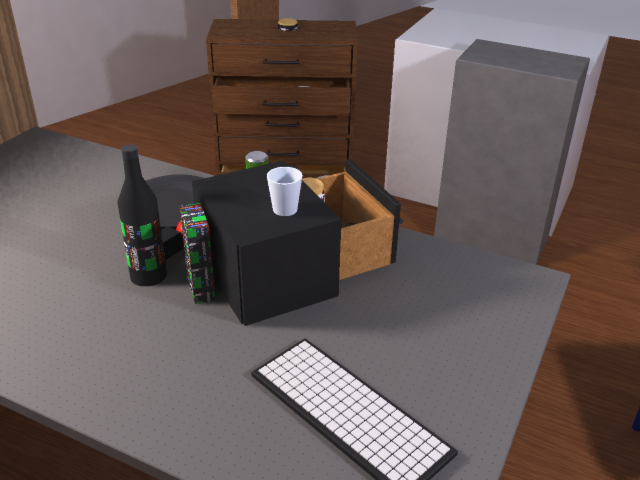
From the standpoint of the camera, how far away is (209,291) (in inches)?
56.96

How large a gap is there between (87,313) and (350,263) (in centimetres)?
53.3

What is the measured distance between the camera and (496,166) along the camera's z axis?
2.780 m

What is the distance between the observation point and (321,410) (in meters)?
1.210

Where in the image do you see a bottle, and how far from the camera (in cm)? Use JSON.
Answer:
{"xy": [140, 224], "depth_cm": 141.2}

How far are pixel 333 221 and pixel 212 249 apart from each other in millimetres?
266

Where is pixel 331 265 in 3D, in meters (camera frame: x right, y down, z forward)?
(0.023, 0.050, 1.426)

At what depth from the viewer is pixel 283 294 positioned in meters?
1.406

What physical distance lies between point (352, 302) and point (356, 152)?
7.792 feet

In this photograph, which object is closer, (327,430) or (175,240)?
(327,430)

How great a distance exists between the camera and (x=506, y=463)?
7.072ft

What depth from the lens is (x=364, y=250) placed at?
1.487 m

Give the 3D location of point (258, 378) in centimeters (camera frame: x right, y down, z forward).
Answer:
(-10.8, 24.3, 127.3)

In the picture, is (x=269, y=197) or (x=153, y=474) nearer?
(x=153, y=474)

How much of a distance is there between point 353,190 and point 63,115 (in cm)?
290.9

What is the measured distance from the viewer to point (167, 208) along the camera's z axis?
5.707 ft

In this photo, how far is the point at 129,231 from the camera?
4.668ft

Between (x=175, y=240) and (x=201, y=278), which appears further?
(x=175, y=240)

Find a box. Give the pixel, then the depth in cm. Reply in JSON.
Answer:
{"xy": [198, 252], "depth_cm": 138.7}
